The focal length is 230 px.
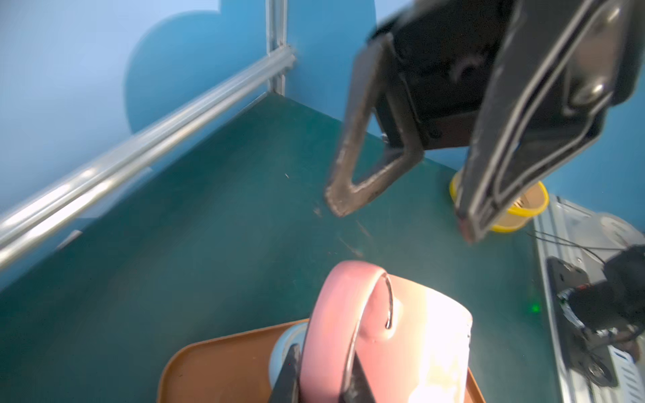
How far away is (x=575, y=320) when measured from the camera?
1.192 feet

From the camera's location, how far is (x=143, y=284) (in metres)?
0.312

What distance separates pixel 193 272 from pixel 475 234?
1.163 ft

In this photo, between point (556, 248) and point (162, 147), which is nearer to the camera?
point (162, 147)

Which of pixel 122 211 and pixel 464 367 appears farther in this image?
pixel 122 211

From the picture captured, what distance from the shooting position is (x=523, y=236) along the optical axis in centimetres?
47.5

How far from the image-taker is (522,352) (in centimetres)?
34.4

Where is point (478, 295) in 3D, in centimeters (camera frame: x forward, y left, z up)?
(38.4, -27.4, -11.7)

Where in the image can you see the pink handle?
(343, 314)

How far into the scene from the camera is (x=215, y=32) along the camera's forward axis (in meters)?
0.405

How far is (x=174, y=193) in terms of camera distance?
401 mm

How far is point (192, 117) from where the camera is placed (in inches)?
15.56

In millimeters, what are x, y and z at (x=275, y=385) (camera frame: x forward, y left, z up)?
(66, 12, -45)

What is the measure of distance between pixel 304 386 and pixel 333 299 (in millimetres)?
25

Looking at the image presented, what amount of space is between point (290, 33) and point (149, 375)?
0.682m

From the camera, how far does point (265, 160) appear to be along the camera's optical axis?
48.3 cm

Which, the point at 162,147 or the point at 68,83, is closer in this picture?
the point at 68,83

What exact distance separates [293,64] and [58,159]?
51.7 centimetres
